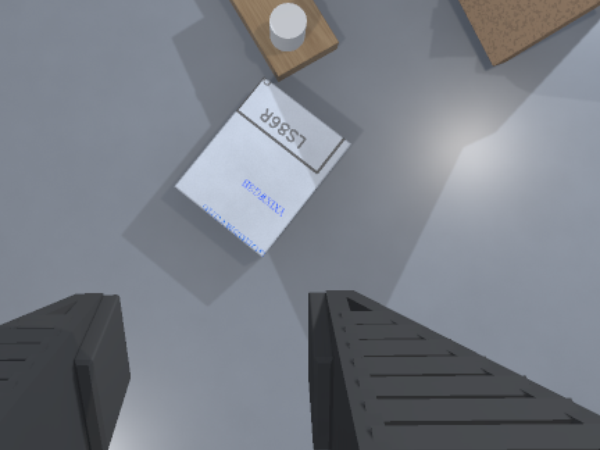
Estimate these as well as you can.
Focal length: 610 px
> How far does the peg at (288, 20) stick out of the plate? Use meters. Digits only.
0.024
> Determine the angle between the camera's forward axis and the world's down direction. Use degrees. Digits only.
3
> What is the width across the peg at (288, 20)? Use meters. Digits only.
0.023
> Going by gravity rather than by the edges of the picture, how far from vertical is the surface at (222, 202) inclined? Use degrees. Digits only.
90
